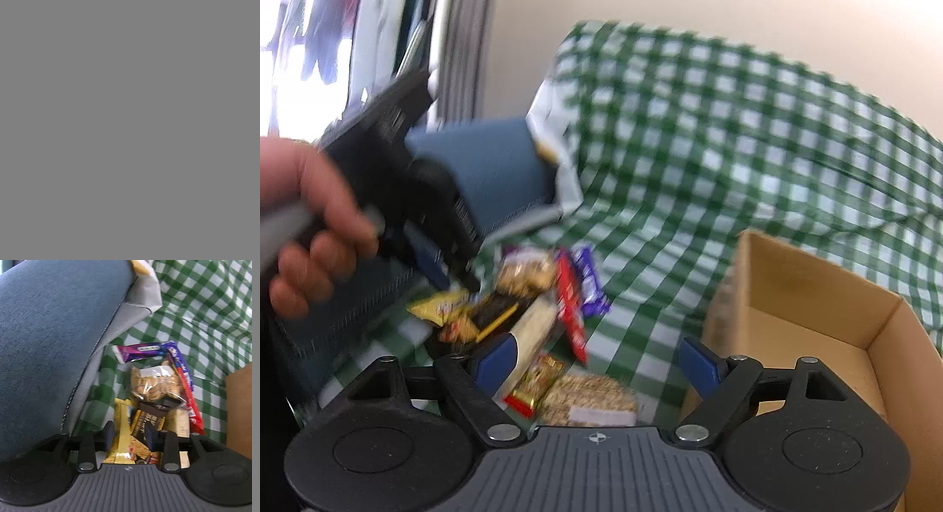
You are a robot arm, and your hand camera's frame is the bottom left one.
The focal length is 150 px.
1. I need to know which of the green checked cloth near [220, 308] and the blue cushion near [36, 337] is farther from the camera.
the green checked cloth
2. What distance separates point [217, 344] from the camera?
38.9 centimeters
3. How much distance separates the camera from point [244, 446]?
20.7 centimeters
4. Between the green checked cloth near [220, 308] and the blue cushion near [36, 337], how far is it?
50.0 centimeters
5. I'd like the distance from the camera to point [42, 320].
9.2 centimeters
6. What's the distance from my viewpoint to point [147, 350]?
28.5 centimeters
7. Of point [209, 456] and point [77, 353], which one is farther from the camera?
point [77, 353]
